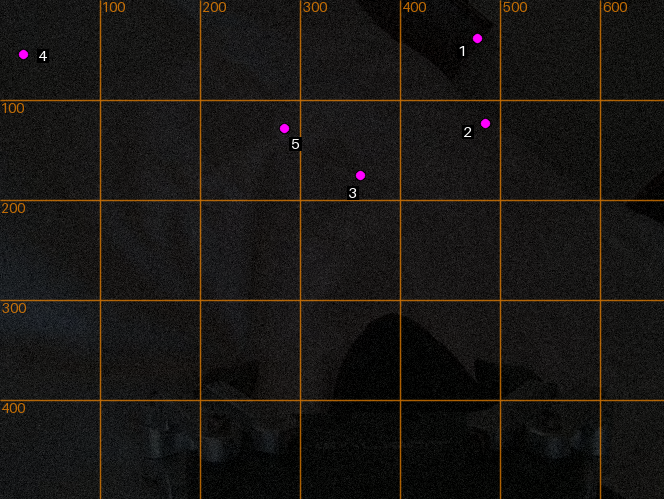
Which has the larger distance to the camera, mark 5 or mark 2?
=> mark 2
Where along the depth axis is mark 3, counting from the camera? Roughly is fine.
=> Depth: 40 cm.
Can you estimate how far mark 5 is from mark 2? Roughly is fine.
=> Straight line: 93 cm.
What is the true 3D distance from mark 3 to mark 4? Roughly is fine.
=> It comes to 24 cm.
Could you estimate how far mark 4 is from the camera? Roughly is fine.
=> Close to 24 cm.
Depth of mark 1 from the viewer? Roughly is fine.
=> Roughly 267 cm from the viewpoint.
